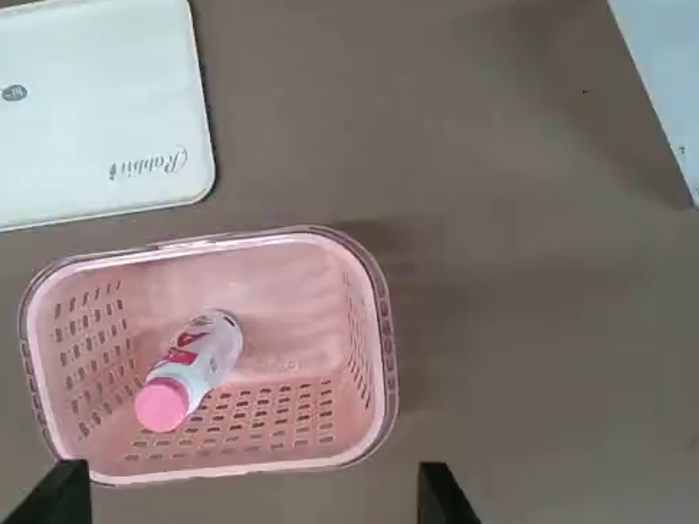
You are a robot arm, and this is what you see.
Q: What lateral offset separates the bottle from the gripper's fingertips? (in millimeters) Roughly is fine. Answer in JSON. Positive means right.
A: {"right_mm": -70}
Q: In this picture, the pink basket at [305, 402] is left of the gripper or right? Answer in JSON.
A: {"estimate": "right"}
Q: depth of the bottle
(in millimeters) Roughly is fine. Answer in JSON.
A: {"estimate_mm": 486}
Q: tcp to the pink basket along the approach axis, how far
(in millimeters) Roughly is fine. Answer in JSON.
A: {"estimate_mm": 392}
